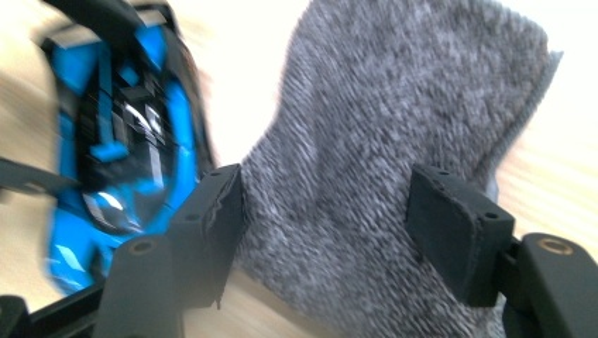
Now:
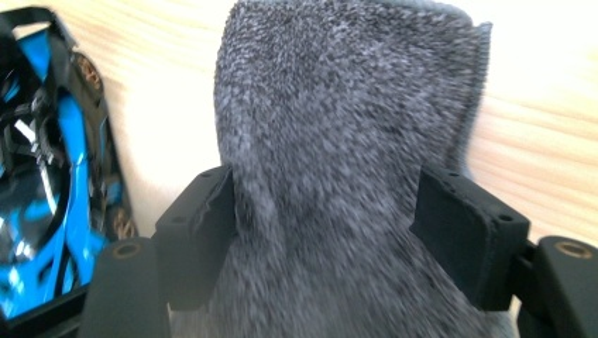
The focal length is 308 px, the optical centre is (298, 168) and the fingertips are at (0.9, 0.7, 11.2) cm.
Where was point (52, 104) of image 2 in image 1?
[163, 90]
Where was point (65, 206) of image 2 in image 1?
[172, 188]
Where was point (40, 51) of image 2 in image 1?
[155, 41]
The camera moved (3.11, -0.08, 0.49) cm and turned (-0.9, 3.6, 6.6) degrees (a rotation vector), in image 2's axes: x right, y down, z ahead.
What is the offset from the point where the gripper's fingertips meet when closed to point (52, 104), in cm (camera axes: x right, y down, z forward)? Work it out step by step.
Same point in image 1: (163, 90)
Lens distortion: small
Without the rotation = (163, 90) rotated by (0.9, -3.6, -6.6) degrees = (130, 100)
Parallax in x = 130 − 52 = 78 px
Pixels from centre = 130 − 298 = -168 px
Depth = (focal length × move right − pixels from centre × move ahead) / parallax = (308 × 3.11 − (-168) × 0.49) / 78 = (957.88 − (-82.32)) / 78 = 1040.2 / 78 = 13.3 cm
Right of the camera = (x − centre x) × depth / focal length = (52 − 298) × 13.3 / 308 = -10.6 cm
Down from the camera = (y − centre y) × depth / focal length = (104 − 168) × 13.3 / 308 = -2.8 cm
From the fingertips = (right, down, depth) − fingertips = (-10.6, -2.8, 13.3) − (0.9, 0.7, 11.2) = (-11.5, -3.5, 2.1) cm
Between the fingers? no
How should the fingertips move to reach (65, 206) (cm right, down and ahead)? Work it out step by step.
Same point in image 1: (172, 188)
Lens distortion: small
Without the rotation = (172, 188) rotated by (0.9, -3.6, -6.6) degrees = (152, 200)
Parallax in x = 152 − 65 = 87 px
Pixels from centre = 152 − 298 = -146 px
Depth = (focal length × move right − pixels from centre × move ahead) / parallax = (308 × 3.11 − (-146) × 0.49) / 87 = (957.88 − (-71.54)) / 87 = 1029.42 / 87 = 11.8 cm
Right of the camera = (x − centre x) × depth / focal length = (65 − 298) × 11.8 / 308 = -8.9 cm
Down from the camera = (y − centre y) × depth / focal length = (206 − 168) × 11.8 / 308 = 1.5 cm
From the fingertips = (right, down, depth) − fingertips = (-8.9, 1.5, 11.8) − (0.9, 0.7, 11.2) = (-9.8, 0.8, 0.6) cm
Between the fingers? no
